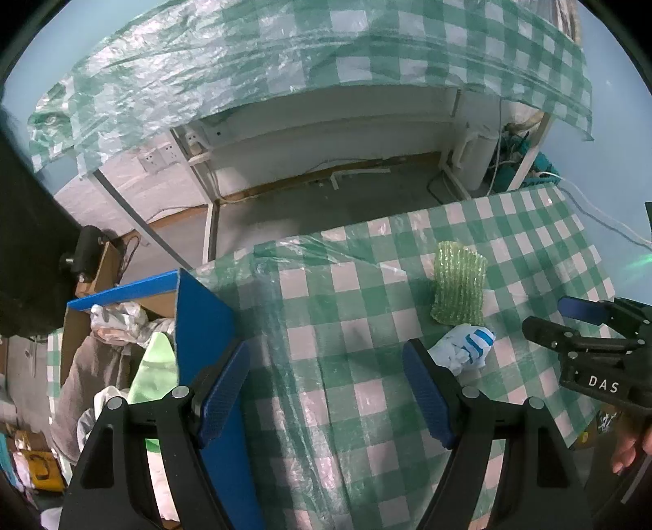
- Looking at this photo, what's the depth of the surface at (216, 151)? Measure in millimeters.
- 671 mm
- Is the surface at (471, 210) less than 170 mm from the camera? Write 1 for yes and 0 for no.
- 0
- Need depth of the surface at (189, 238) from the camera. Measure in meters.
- 0.813 m
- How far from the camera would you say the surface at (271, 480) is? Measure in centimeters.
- 19.3 cm
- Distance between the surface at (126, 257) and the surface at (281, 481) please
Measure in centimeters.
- 105.9 cm
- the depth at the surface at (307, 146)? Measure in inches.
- 29.2 in
